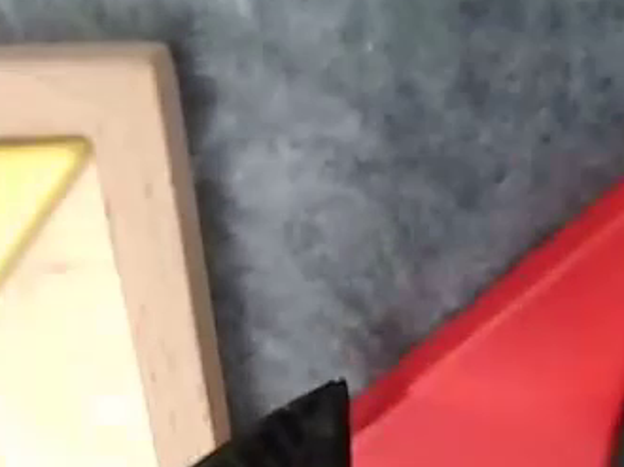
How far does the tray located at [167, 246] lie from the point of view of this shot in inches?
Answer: Estimated at 4.6 inches.
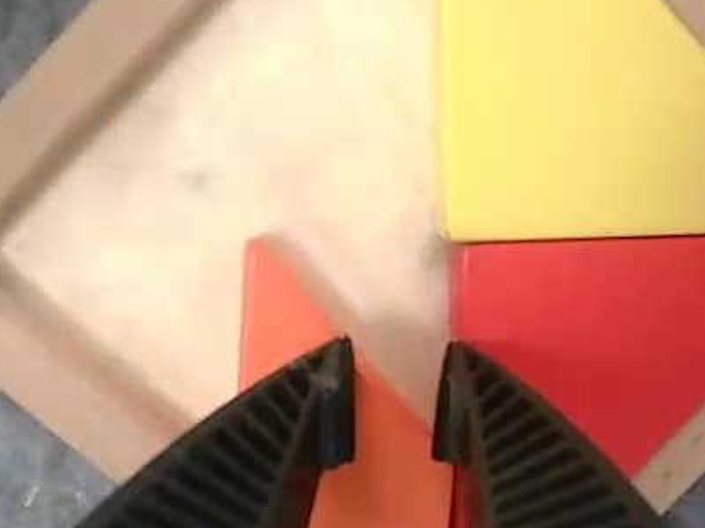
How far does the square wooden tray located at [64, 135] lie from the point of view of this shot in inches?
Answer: Estimated at 4.8 inches.
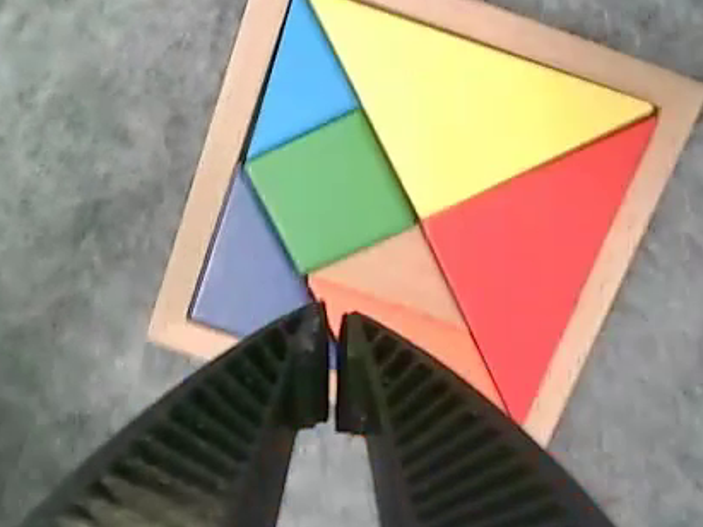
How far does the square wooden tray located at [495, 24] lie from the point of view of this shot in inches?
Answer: Estimated at 8.0 inches.
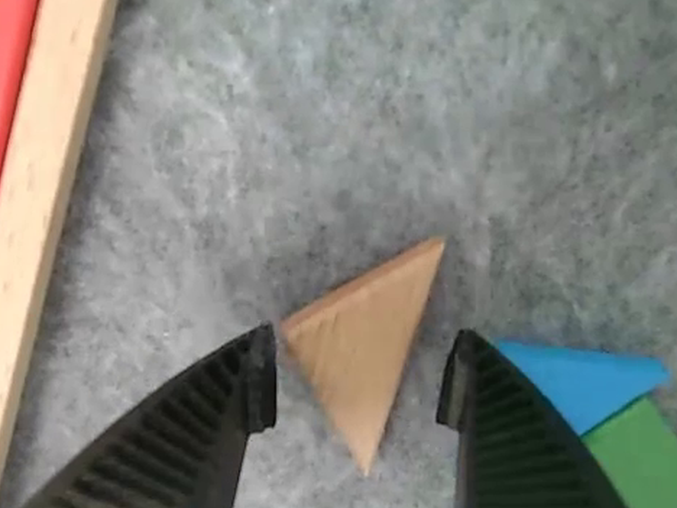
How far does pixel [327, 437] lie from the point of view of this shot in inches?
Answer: Estimated at 5.3 inches.
